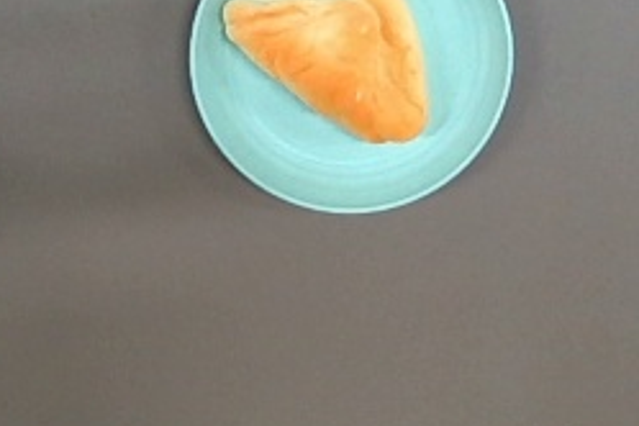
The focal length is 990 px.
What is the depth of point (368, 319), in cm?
68.3
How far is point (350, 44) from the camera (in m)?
0.59
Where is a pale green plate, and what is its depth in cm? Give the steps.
Position in the image: (281, 144)
Endpoints: (191, 56), (511, 56)
Apparent span = 511 - 191 = 320 px
Physical span ≈ 20.1 cm
Depth = focal length * physical span / apparent span = 990 * 20.1 / 320 = 62.2 cm
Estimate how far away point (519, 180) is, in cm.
65.5
